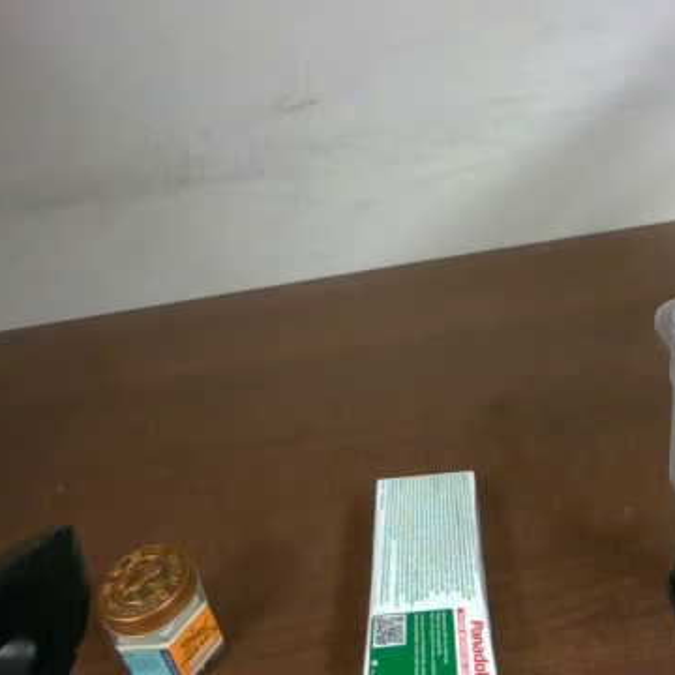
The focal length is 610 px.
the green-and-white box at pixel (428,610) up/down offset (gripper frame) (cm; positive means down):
13
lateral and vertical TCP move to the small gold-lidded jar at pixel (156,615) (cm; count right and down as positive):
[-9, 13]
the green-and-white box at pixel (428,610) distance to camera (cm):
25
